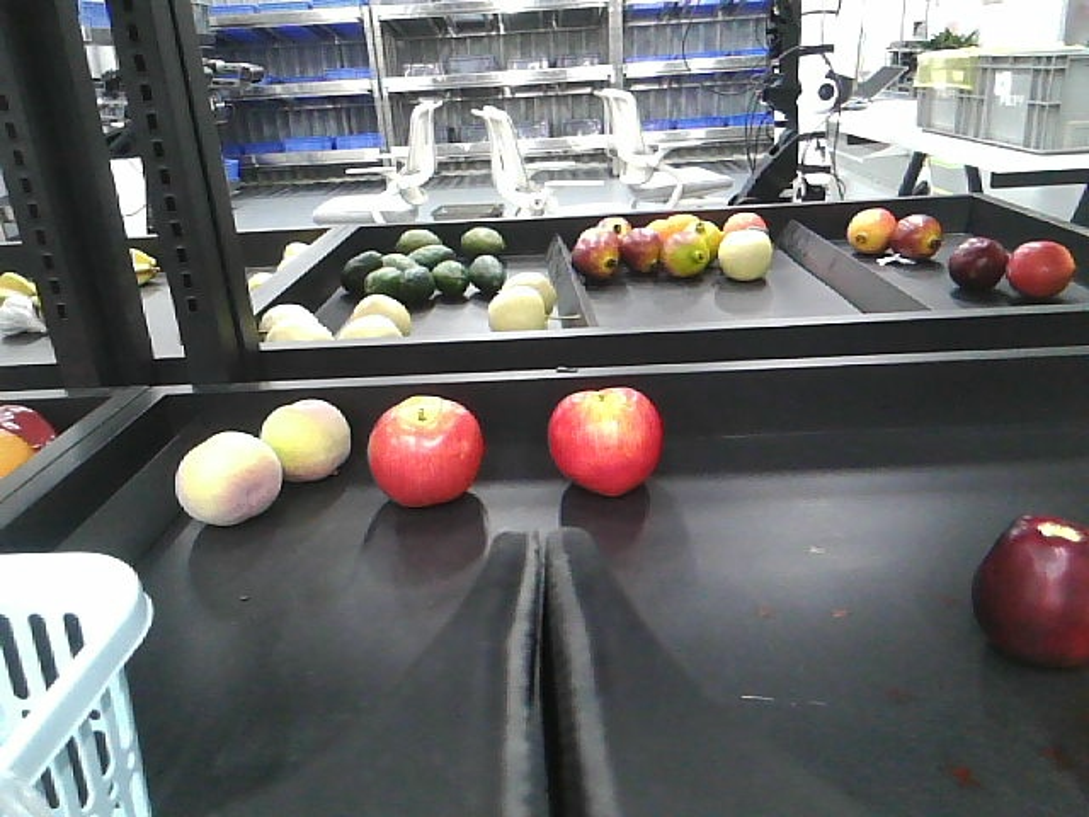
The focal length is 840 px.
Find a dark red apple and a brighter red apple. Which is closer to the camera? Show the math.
Dark red apple: pixel (426, 446), depth ≈ 68.8 cm
Brighter red apple: pixel (1030, 586), depth ≈ 47.6 cm
Depths: 47.6 < 68.8
Closer to the camera: brighter red apple
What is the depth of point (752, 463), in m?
0.770
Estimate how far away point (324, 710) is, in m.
0.507
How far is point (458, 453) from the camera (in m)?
0.699
